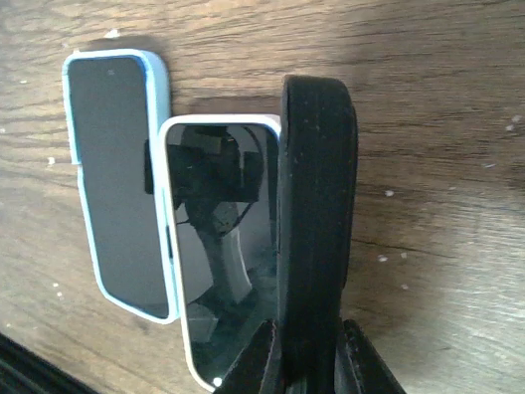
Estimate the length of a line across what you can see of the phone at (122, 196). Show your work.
Physical span ~ 15.4 cm
Edge pixels: (113, 49), (130, 311)
Span in pixels = sqrt((130 - 113)**2 + (311 - 49)**2) = 263 px
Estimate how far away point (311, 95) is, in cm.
6.7
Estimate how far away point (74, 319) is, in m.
0.315
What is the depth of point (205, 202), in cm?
18.4
